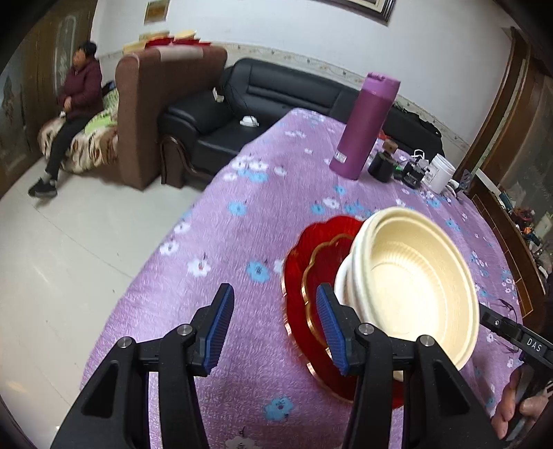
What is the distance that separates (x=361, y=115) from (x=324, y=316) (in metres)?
0.347

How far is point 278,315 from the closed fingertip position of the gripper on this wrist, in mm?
61

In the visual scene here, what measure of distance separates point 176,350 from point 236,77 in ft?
5.567

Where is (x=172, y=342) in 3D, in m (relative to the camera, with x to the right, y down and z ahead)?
(-0.039, 0.042, 0.066)

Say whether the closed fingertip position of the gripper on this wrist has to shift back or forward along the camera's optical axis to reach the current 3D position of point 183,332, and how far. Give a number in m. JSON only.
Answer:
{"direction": "back", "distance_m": 0.058}

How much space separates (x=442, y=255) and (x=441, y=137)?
6.084 feet

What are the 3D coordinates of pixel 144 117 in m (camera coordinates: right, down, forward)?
(-0.753, -0.657, 0.918)

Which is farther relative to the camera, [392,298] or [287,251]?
[287,251]

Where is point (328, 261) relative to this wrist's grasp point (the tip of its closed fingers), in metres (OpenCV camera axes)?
(0.043, -0.011, 0.042)

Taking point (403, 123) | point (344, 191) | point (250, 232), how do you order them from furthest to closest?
point (403, 123), point (344, 191), point (250, 232)

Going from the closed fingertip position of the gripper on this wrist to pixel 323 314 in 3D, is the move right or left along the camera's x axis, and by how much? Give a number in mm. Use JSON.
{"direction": "right", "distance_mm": 23}

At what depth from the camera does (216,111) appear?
1.183m

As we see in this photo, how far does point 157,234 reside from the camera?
1076 mm

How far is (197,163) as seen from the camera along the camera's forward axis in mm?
1159

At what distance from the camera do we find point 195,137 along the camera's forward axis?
1.071 metres

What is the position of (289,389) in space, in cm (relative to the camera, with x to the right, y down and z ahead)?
(1.0, 12.4, 13.4)

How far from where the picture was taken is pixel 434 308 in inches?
5.97

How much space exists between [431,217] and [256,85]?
145.8 cm

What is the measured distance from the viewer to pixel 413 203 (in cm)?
41.5

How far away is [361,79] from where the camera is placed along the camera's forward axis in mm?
1284

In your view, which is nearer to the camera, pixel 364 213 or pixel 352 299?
pixel 352 299

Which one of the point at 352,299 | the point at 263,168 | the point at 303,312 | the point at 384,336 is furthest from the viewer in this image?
the point at 263,168

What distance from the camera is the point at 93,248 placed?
0.886 m

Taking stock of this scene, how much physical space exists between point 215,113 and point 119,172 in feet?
2.654

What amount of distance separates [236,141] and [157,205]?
2.108 feet

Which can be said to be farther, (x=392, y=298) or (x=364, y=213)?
(x=364, y=213)

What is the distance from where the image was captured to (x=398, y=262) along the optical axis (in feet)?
0.584
